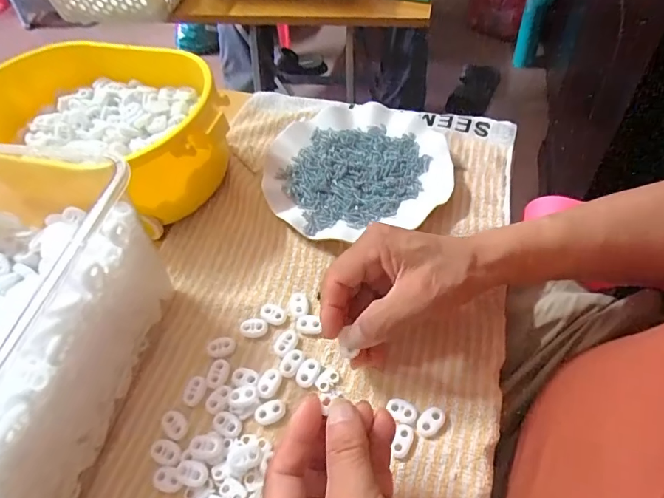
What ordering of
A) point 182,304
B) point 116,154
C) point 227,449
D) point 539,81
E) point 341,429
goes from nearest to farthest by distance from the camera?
point 341,429
point 227,449
point 182,304
point 116,154
point 539,81

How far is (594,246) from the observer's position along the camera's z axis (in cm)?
31.2

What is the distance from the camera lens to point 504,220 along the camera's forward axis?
422 mm

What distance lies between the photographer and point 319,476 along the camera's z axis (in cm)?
26.0

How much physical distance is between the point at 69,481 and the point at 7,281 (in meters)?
0.158

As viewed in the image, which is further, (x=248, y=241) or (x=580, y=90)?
(x=580, y=90)

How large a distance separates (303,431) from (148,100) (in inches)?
14.66

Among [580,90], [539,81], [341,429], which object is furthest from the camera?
[539,81]

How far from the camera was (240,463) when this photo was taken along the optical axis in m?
0.306

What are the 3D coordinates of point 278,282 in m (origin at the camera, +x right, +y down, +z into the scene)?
(-0.047, 0.030, 0.403)

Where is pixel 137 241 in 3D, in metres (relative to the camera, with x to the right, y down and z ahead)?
(-0.137, -0.005, 0.331)

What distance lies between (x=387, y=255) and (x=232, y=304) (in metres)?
0.164

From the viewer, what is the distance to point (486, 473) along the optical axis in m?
0.292

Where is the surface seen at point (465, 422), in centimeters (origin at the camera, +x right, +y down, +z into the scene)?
(9.5, 12.3, 30.9)

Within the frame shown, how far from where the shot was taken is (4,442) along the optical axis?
245mm

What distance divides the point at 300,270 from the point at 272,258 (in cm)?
3.0

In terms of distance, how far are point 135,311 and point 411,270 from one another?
20.8 centimetres

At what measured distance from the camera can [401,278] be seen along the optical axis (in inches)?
11.47

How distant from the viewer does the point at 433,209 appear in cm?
41.8

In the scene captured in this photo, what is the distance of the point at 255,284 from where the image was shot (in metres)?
0.404

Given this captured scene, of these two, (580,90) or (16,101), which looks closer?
(16,101)

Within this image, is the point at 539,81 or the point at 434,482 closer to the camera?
the point at 434,482

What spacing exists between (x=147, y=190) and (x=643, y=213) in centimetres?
39.6
